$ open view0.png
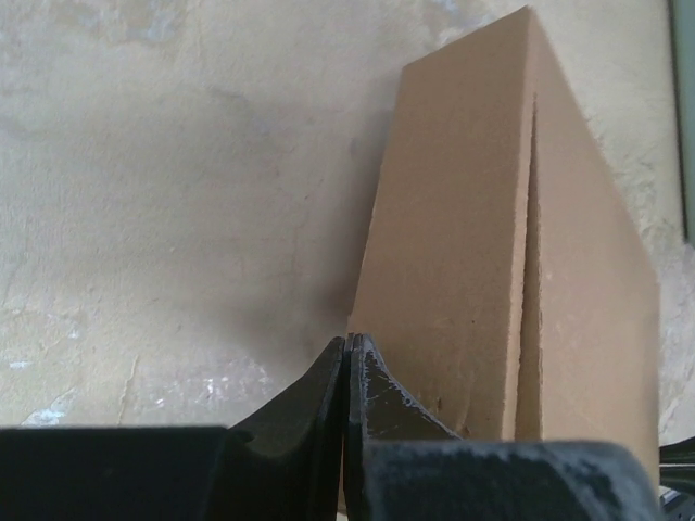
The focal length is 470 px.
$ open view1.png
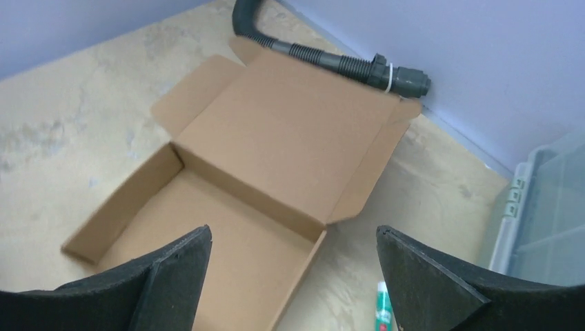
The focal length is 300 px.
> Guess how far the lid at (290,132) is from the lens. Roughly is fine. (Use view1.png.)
44 cm
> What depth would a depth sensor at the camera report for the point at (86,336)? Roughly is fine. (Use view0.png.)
20 cm
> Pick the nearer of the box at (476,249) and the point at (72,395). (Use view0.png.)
the box at (476,249)
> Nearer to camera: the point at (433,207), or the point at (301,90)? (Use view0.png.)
the point at (433,207)
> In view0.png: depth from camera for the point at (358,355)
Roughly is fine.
13 cm
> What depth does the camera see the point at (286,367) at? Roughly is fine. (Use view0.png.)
25 cm
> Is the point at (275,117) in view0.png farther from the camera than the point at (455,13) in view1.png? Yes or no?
no
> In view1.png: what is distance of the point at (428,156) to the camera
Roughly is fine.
49 cm
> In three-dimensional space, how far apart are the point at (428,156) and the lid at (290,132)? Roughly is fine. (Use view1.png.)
24 cm
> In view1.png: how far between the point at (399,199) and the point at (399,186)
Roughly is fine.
2 cm
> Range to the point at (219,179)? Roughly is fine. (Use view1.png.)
43 cm
